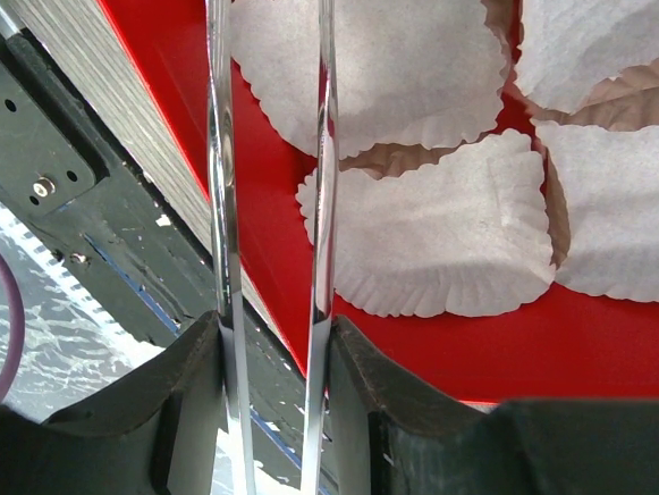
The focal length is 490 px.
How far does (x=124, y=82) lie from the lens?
198mm

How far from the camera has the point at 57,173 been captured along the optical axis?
231 mm

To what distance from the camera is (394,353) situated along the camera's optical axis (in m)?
0.185

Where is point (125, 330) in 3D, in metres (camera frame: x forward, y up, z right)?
(0.319, -0.056, -0.138)

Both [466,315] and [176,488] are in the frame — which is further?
[466,315]

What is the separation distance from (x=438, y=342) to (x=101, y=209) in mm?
183

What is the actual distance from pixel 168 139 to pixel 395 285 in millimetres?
115

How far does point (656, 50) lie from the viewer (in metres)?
0.126

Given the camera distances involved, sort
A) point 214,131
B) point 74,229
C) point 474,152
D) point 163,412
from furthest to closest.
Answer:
point 74,229, point 474,152, point 214,131, point 163,412

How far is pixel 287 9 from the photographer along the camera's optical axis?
0.145m

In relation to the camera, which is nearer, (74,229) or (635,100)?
(635,100)

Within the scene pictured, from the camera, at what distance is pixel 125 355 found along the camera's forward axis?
340 mm

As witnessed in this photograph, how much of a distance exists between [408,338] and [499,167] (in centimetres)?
7.1

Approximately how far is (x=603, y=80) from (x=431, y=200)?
2.58 inches

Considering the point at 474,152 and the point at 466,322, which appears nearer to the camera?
the point at 474,152

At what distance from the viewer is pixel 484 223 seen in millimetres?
178

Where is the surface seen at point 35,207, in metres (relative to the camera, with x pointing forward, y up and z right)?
(0.254, 0.022, -0.161)

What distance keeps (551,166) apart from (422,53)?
50 millimetres

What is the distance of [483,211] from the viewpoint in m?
0.176

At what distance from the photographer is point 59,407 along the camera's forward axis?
17.66 inches

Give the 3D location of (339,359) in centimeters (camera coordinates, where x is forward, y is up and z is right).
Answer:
(10.2, -2.3, 0.2)

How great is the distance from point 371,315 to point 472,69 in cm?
10.3

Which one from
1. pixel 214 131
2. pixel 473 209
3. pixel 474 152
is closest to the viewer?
pixel 214 131
